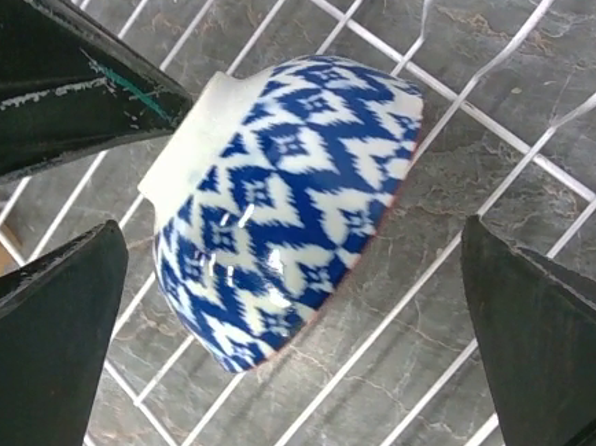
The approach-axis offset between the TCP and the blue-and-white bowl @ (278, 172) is 0.017 m.
